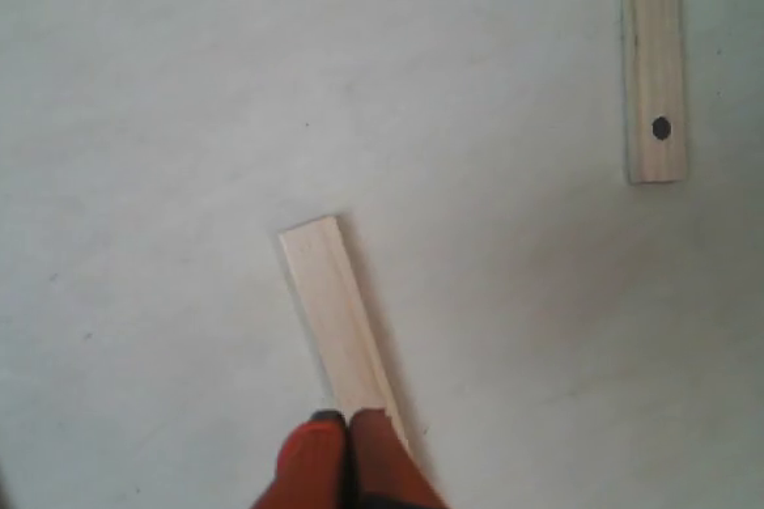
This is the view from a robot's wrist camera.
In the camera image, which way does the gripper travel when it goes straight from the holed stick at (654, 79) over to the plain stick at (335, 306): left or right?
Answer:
left
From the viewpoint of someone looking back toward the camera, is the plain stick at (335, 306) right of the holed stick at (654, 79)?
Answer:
yes
